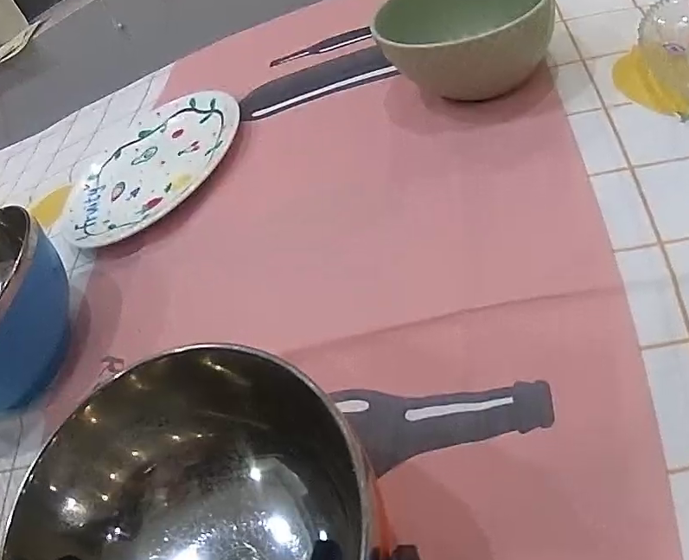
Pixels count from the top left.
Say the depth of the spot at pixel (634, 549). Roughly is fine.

Approximately 17 cm.

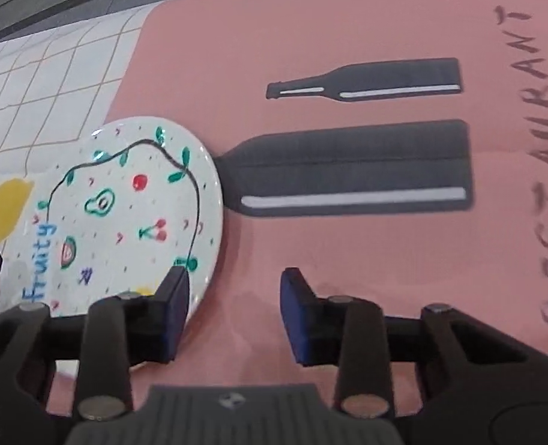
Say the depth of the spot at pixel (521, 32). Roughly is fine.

Approximately 19 cm.

